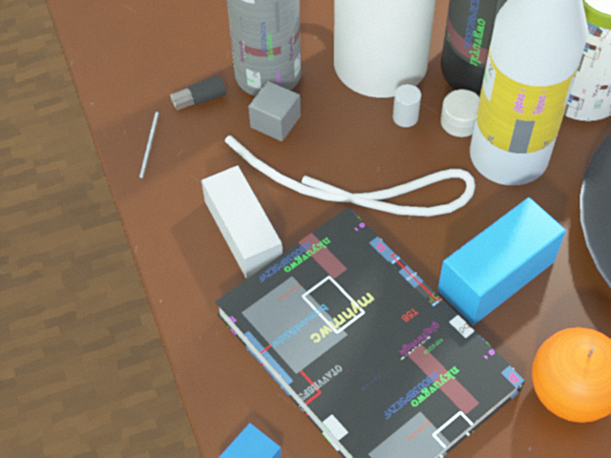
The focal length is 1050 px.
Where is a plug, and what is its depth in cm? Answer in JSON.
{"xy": [199, 93], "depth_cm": 82.0}
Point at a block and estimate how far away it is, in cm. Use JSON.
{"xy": [242, 220], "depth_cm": 73.6}
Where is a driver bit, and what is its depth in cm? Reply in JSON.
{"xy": [149, 145], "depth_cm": 80.4}
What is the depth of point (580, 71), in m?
0.77
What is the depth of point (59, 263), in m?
1.60
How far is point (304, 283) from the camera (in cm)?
71.9
